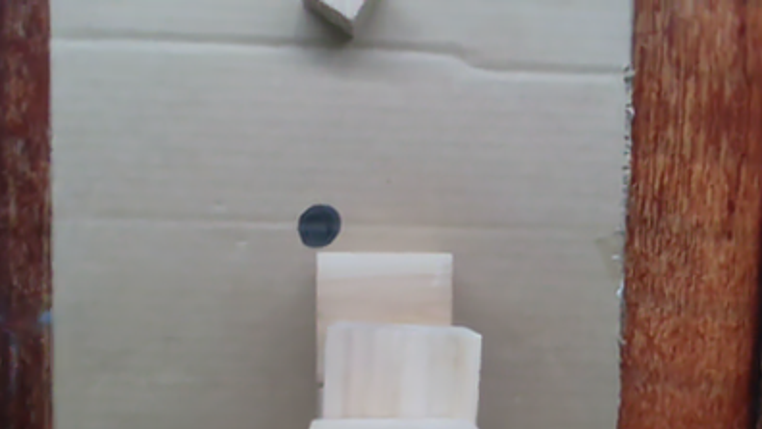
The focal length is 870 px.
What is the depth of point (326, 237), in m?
0.439
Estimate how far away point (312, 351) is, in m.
0.444
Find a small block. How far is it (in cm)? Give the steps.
Location: (399, 366)
Edge pixels: (326, 370), (478, 372)
Apparent size = sqrt((478 - 326)^2 + (372 - 370)^2) = 152 px
Physical size ≈ 5.7 cm
Distance = focal length * physical size / apparent size = 870 * 5.7 / 152 = 32.6 cm
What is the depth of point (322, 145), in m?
0.436
